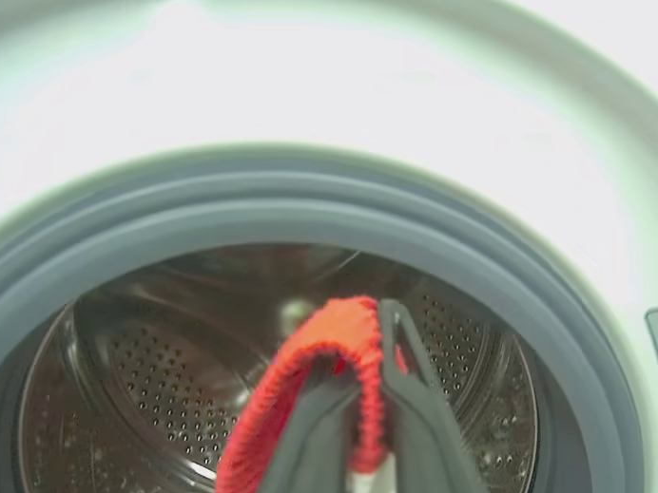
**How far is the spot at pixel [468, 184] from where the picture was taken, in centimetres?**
Looks like 16.2 cm.

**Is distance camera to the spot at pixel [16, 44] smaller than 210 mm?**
Yes.

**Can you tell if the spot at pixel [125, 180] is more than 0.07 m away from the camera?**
Yes.

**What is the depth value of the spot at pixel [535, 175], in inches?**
I'd say 6.3 in.

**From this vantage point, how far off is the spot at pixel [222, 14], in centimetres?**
That's 15.3 cm.

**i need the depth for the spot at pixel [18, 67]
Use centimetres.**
I'd say 15.4 cm.

